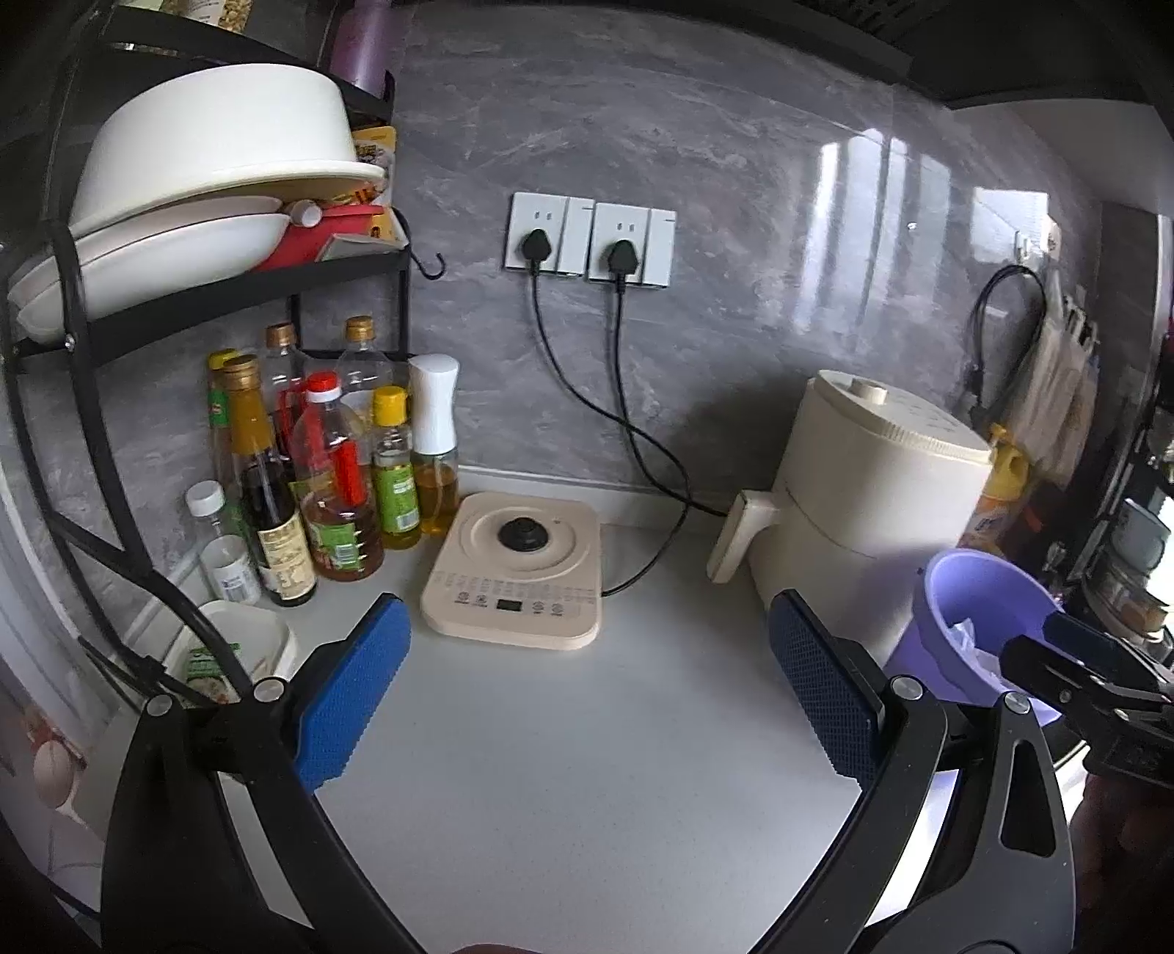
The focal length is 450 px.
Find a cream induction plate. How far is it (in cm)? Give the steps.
Position in the image: (517, 569)
Edges: (436, 560), (601, 580)
Size in the image = √((601 − 436)² + (580 − 560)²) = 166 px
Actual size ≈ 17.1 cm
Depth = focal length × actual size ÷ size in the image = 450 × 17.1 ÷ 166 = 46.4 cm
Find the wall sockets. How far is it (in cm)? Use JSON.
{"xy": [591, 239], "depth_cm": 43.3}
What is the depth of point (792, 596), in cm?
10.0
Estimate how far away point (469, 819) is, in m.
0.24
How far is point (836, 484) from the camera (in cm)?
36.0
